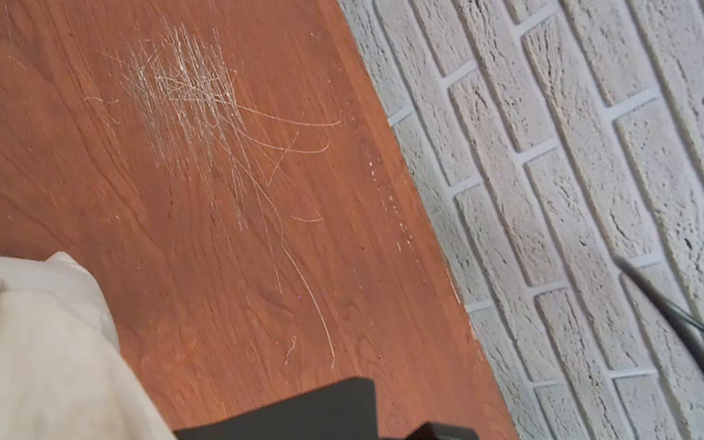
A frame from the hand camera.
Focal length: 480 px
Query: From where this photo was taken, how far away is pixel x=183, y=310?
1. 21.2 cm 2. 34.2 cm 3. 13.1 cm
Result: 2
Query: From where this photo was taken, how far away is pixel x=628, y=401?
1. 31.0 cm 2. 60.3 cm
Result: 2
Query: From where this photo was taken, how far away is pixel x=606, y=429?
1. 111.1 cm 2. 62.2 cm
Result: 2
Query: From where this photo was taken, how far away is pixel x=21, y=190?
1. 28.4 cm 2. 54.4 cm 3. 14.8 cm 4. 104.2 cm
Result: 1
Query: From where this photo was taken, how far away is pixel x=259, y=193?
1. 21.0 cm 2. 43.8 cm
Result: 2
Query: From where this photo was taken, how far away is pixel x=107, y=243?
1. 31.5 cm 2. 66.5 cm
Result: 1
